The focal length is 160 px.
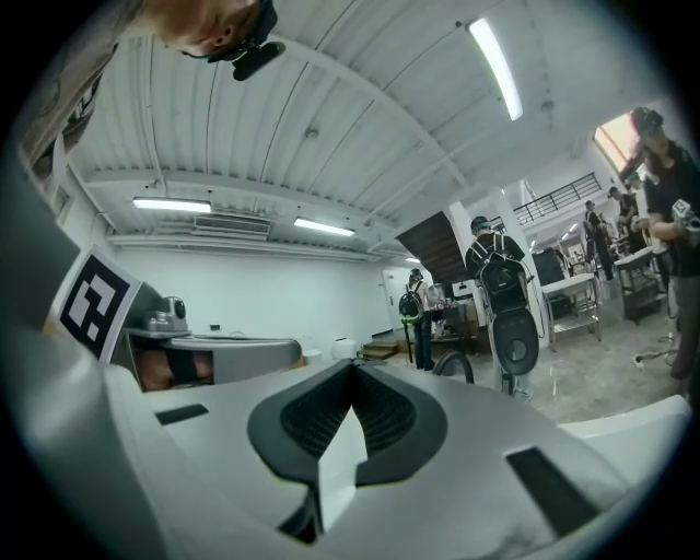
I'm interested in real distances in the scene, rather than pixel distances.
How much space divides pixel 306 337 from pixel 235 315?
4.732ft

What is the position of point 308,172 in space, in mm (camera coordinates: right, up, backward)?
(-554, 1415, -1969)

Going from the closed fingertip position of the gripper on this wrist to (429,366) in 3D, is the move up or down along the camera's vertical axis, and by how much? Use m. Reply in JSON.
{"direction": "down", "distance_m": 1.271}

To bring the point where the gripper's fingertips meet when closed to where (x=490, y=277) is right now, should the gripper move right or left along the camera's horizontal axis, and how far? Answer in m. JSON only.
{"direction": "right", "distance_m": 1.014}

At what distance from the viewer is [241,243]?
8.649 ft

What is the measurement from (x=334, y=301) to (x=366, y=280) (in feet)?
4.34

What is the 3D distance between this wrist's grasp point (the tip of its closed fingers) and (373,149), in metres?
2.36

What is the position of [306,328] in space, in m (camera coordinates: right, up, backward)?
(-0.926, -1.100, -3.379)

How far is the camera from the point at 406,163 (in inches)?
79.37

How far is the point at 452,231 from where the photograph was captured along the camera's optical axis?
11.113 ft

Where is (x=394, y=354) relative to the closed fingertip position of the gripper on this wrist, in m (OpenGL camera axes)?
(0.970, -1.642, -3.235)

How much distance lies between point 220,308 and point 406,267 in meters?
5.90

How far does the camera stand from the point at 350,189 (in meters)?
2.43

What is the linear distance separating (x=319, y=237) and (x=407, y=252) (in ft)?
9.28

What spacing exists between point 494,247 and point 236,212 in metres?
3.21

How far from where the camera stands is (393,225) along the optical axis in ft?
11.24

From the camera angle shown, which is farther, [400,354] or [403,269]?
[403,269]

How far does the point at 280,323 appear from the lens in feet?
10.20

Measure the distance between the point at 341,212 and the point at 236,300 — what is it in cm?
251.7

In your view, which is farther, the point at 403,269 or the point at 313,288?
the point at 403,269

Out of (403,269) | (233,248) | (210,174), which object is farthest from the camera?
(403,269)

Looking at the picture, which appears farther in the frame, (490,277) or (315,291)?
(315,291)

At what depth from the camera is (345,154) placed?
5.887 ft

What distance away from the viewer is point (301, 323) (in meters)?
3.35

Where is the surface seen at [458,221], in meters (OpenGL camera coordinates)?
(2.158, 1.110, -2.843)

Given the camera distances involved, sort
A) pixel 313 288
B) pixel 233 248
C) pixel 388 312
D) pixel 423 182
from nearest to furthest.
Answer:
pixel 423 182
pixel 233 248
pixel 313 288
pixel 388 312

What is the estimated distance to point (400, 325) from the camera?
5.10m
